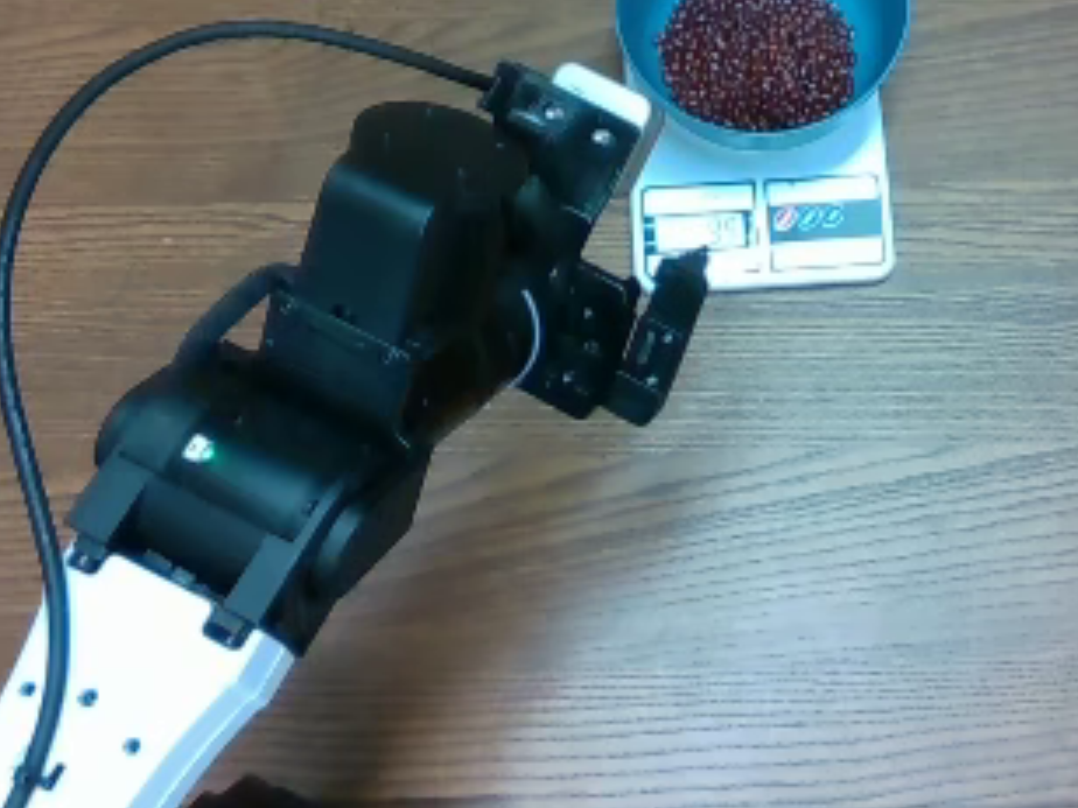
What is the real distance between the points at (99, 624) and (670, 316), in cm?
25.1
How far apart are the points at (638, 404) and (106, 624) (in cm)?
24.3
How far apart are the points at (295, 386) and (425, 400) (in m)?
0.04
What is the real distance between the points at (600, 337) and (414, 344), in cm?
12.6
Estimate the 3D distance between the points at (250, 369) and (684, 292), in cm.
17.5
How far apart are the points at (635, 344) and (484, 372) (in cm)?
8.3
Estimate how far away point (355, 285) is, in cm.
49.0
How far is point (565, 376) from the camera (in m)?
0.62
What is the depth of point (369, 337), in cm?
49.5
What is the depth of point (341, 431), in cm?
48.1
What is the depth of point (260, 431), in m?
0.47
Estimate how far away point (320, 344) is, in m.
0.50
